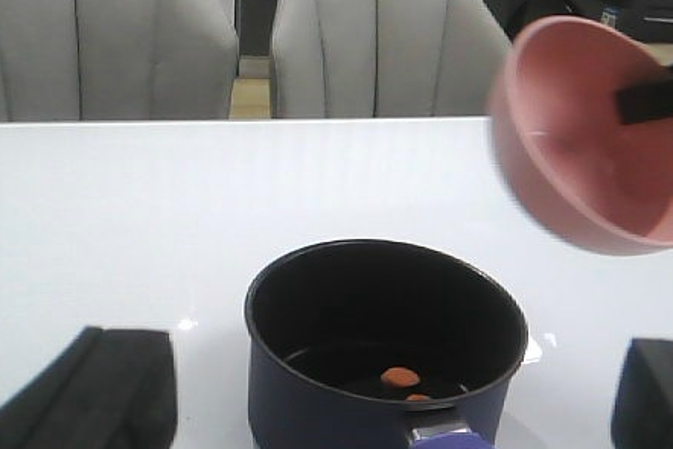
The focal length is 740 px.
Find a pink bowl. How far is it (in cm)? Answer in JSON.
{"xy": [617, 187], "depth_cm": 42.7}
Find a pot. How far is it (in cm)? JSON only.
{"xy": [340, 312], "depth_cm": 53.0}
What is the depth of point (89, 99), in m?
1.298
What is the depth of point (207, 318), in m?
0.558
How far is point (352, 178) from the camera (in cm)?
81.8
